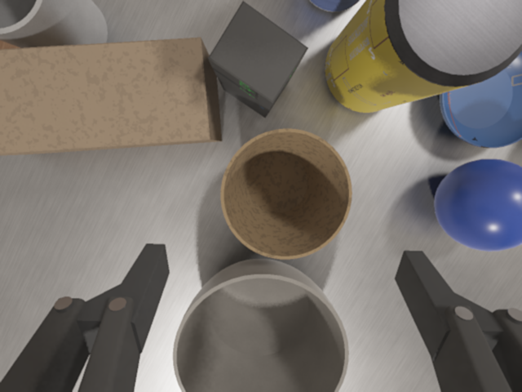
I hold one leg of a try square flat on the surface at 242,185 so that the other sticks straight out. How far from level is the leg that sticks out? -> Approximately 14 degrees.
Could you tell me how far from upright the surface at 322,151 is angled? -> Approximately 8 degrees.
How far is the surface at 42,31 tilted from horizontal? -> Approximately 89 degrees.
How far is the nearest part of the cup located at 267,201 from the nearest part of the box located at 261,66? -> Approximately 1.2 centimetres.
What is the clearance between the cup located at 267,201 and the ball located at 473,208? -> Approximately 8.2 centimetres.
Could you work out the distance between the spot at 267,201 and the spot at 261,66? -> Approximately 12.2 centimetres.
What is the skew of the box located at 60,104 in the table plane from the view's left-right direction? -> Approximately 4 degrees.
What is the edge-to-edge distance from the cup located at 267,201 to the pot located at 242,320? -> Approximately 1.1 centimetres.
